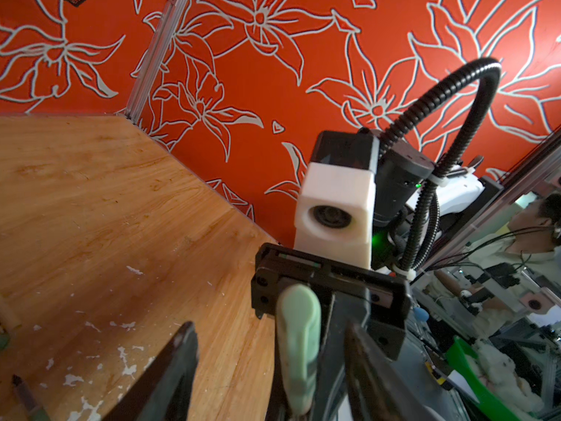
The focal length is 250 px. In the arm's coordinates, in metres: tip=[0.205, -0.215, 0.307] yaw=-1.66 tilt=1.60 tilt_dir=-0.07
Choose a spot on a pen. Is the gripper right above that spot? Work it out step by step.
Pen: at (36, 406)
Going straight down, the gripper lands at: (264, 333)
Offset right in the image: about -0.087 m
Offset up in the image: about 0.074 m (measured parallel to the ground, though from here the point appears below the landing spot)
Image right, in the arm's axes = (cos(yaw), sin(yaw)) = (cos(-1.66), sin(-1.66)) = (-0.089, -0.996)
Image up, in the arm's axes = (-sin(yaw), cos(yaw)) = (0.996, -0.089)
Move = offset right * image right + offset up * image up = -0.087 * (-0.089, -0.996) + 0.074 * (0.996, -0.089) = (0.081, 0.080) m
Target = tip + move = (0.205, -0.215) + (0.081, 0.080) = (0.286, -0.135) m
Length of the move = sqrt(0.081^2 + 0.080^2) = 0.114 m
Lined up (within 0.02 m)? 0.114 >= 0.02, so no
